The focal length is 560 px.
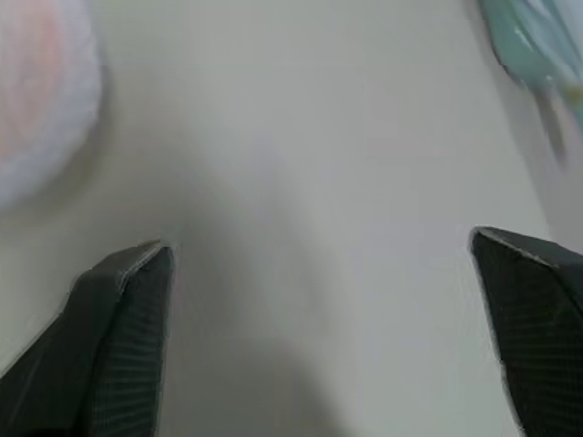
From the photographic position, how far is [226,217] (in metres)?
0.18

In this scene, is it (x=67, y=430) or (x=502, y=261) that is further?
(x=502, y=261)

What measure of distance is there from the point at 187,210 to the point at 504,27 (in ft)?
1.16

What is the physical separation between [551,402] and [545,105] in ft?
1.61

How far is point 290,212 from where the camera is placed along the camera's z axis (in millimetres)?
200

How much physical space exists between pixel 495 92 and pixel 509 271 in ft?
1.22

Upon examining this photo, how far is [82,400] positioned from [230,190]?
0.410 ft

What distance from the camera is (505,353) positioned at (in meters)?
0.09

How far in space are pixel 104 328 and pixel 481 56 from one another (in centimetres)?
41.8

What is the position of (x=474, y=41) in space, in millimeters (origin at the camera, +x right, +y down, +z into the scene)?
(136, -131, 425)

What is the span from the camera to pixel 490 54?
1.453 feet

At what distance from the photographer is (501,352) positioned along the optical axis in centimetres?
9.3

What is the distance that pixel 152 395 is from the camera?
0.266 feet

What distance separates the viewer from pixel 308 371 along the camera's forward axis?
18.0cm

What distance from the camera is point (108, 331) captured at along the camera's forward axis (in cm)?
6.7

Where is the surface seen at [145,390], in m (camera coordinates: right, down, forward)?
(-0.020, 0.024, 0.077)

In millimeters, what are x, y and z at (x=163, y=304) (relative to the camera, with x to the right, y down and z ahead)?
(-21, 14, 93)

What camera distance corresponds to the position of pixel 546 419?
77mm
